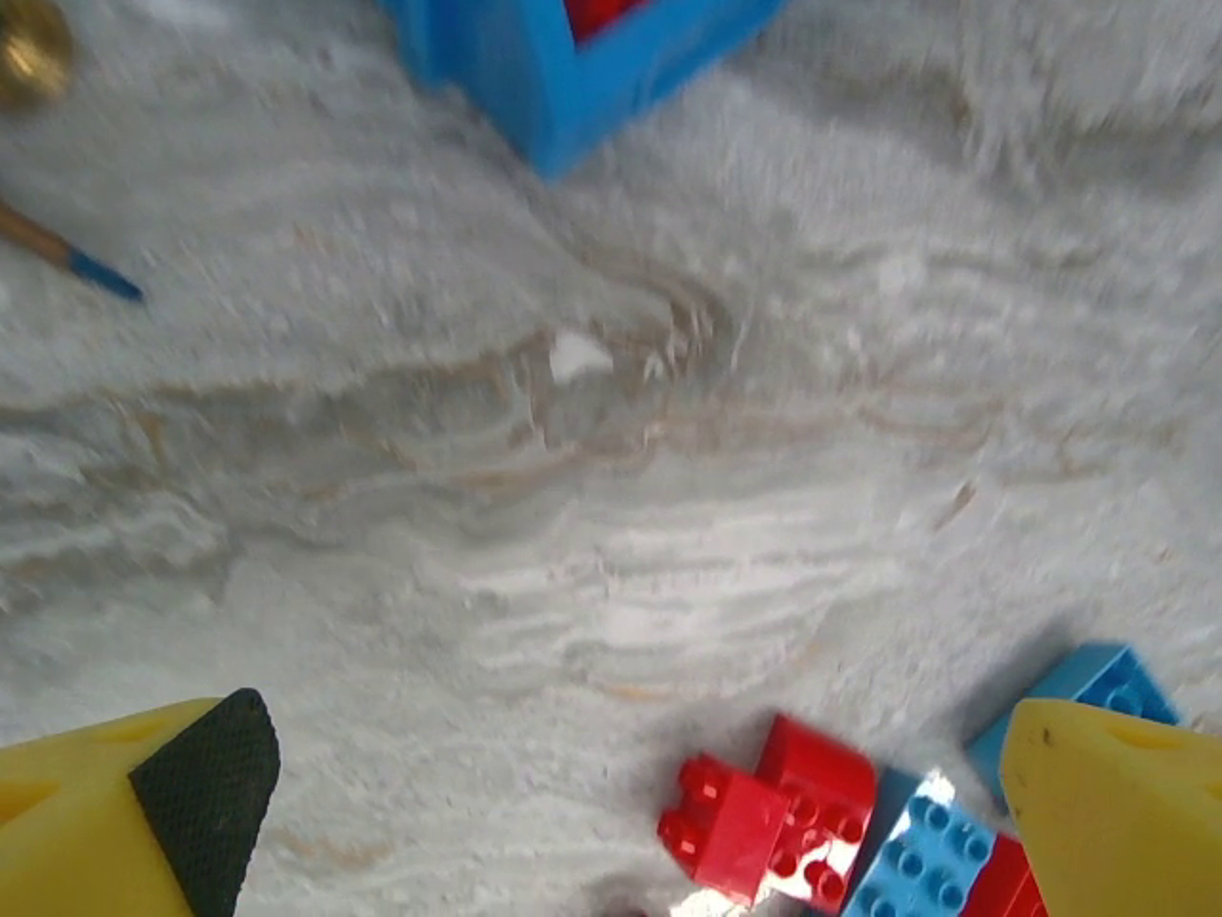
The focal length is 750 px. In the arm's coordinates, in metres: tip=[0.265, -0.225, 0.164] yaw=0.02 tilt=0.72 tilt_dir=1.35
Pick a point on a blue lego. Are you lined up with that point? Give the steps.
Blue lego: at (932, 862)
Where the gripper would land if lowered vertically: (532, 686)
Gap right in the image ≈ 0.122 m
Gap up in the image ≈ -0.052 m
Image right, in the arm's axes = (cos(yaw), sin(yaw)) = (cos(0.02), sin(0.02)) = (1.000, 0.020)
Image up, in the arm's axes = (-sin(yaw), cos(yaw)) = (-0.020, 1.000)
Move = gap right · image right + gap up · image up = 0.122 · (1.000, 0.020) + (-0.052) · (-0.020, 1.000) = (0.123, -0.050) m
Goal = tip + move = (0.265, -0.225) + (0.123, -0.050) = (0.388, -0.275) m
Distance to move = √(0.123² + (-0.050)²) = 0.133 m
Lined up (within 0.02 m)? 0.133 ≥ 0.02, so no
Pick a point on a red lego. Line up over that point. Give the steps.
Red lego: at (764, 822)
Where the gripper would land if lowered vertically: (532, 686)
Gap right in the image ≈ 0.063 m
Gap up in the image ≈ -0.035 m
Image right, in the arm's axes = (cos(yaw), sin(yaw)) = (cos(0.02), sin(0.02)) = (1.000, 0.020)
Image up, in the arm's axes = (-sin(yaw), cos(yaw)) = (-0.020, 1.000)
Move = gap right · image right + gap up · image up = 0.063 · (1.000, 0.020) + (-0.035) · (-0.020, 1.000) = (0.064, -0.034) m
Goal = tip + move = (0.265, -0.225) + (0.064, -0.034) = (0.329, -0.259) m
Distance to move = √(0.064² + (-0.034)²) = 0.072 m
Already lined up (within 0.02 m)? 0.072 ≥ 0.02, so no
